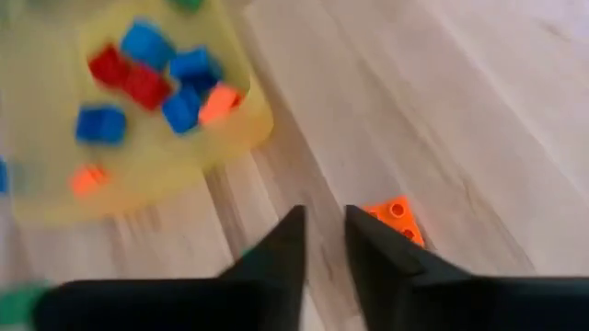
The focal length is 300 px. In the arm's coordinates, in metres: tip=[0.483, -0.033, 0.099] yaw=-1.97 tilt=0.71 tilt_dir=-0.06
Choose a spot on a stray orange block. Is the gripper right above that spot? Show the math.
Stray orange block: at (398, 218)
Going straight down, the gripper lands at: (356, 236)
Gap right in the picture: about 0.027 m
Gap up in the picture: about 0.009 m
Picture right, in the arm's axes = (cos(yaw), sin(yaw)) = (cos(-1.97), sin(-1.97)) = (-0.389, -0.921)
Picture up, in the arm's axes = (-sin(yaw), cos(yaw)) = (0.921, -0.389)
Move = gap right * picture right + gap up * picture up = 0.027 * (-0.389, -0.921) + 0.009 * (0.921, -0.389) = (-0.002, -0.028) m
Goal = tip + move = (0.483, -0.033) + (-0.002, -0.028) = (0.481, -0.061) m
Distance to move = sqrt((-0.002)^2 + (-0.028)^2) = 0.028 m
Lined up (within 0.02 m)? 0.028 >= 0.02, so no
